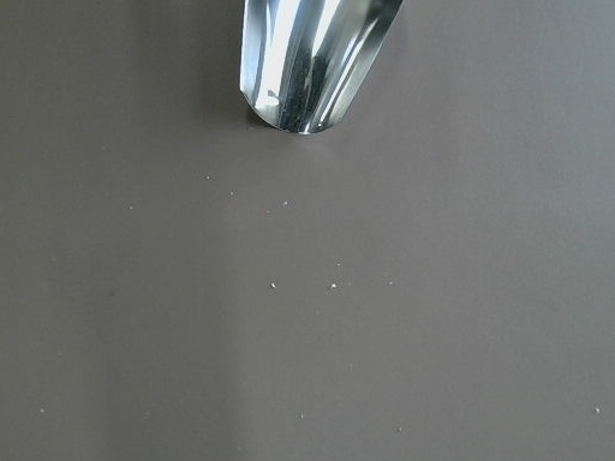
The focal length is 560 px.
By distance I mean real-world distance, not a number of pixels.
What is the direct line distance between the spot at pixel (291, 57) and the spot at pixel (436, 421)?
0.254m.

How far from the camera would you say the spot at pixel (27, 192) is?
0.366m.

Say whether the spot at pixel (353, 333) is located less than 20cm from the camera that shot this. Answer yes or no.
No.

